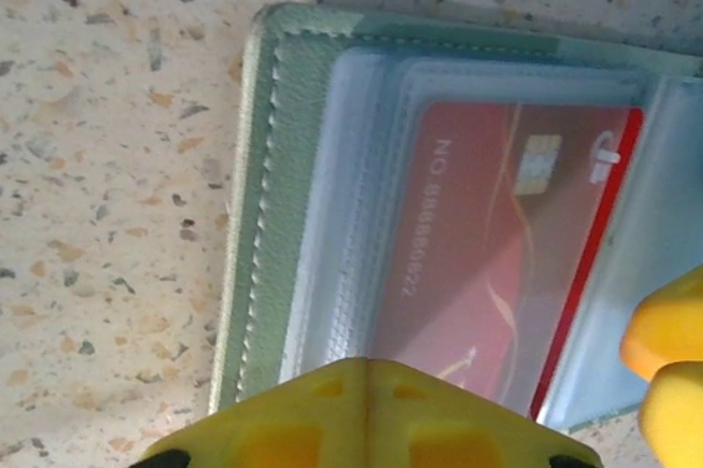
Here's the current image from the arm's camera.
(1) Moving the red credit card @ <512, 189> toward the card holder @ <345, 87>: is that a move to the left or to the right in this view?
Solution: left
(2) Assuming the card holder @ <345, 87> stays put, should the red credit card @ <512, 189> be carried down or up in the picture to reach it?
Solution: up
